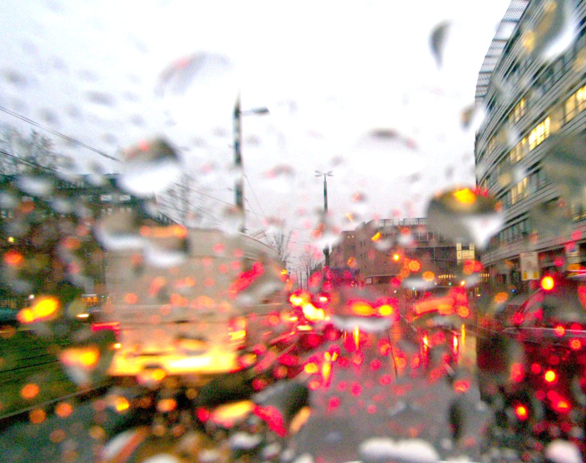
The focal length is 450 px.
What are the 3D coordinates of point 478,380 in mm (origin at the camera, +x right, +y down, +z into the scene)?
(22416, 17752, 49425)

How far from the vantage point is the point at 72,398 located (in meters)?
6.88

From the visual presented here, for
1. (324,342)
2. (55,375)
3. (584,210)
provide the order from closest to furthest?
(55,375) < (324,342) < (584,210)

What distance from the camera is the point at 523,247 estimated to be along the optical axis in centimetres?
2873

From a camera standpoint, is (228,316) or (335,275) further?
(335,275)

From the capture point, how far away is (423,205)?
5452 centimetres

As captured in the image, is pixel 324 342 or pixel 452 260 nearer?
pixel 324 342

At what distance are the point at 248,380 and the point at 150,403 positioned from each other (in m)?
1.29

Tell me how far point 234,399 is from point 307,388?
791 cm

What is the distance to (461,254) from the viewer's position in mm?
52960

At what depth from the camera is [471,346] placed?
50.9m

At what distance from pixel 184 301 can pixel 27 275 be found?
2255 inches

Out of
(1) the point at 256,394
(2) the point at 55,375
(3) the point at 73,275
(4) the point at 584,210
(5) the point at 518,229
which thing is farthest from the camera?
(5) the point at 518,229

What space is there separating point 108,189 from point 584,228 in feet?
72.4

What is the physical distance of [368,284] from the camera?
29176mm

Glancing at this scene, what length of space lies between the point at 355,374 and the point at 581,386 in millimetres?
26124

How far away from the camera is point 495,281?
2930cm

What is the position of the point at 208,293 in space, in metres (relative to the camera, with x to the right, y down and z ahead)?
(-1.11, 0.88, 6.46)

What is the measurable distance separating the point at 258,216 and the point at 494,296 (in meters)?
27.3

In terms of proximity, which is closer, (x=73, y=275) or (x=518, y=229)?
(x=73, y=275)

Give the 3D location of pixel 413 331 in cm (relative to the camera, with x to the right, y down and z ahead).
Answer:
(580, 475, 2056)

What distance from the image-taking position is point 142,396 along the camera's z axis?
629cm

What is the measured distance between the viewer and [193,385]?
628 centimetres
